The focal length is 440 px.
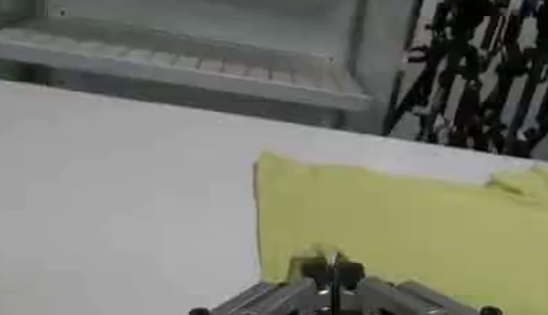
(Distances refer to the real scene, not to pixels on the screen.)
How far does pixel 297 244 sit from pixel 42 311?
0.554 ft

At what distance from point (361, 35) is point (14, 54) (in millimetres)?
856

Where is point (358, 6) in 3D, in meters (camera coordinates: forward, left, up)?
(1.288, -0.252, 0.447)

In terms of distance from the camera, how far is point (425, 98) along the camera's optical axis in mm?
1298

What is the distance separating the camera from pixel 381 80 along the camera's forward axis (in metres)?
1.011

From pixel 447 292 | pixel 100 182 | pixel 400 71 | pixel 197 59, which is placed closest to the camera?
pixel 447 292

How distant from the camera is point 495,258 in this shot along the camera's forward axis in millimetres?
353

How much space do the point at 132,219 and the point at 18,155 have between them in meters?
0.143

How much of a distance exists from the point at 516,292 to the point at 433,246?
0.228ft

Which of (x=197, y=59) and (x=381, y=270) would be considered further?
(x=197, y=59)

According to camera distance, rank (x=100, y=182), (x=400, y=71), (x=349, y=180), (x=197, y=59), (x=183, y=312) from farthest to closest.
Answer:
(x=197, y=59) → (x=400, y=71) → (x=349, y=180) → (x=100, y=182) → (x=183, y=312)

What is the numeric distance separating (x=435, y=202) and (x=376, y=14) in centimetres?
81.5

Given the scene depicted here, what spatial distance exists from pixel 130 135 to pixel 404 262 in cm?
30.6

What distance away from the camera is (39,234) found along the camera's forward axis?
0.989 ft

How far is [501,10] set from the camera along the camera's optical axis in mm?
989

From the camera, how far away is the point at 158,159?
431 millimetres

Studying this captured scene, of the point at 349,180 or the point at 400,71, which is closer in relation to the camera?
the point at 349,180

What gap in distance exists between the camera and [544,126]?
1.349 meters

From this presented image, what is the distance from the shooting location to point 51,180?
366mm

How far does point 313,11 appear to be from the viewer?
131.3cm

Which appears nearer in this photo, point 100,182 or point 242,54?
point 100,182

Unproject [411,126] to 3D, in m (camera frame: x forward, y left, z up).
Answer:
(1.399, -0.445, 0.102)

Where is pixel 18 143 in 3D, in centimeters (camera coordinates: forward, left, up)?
(41.9, 23.3, 1.3)
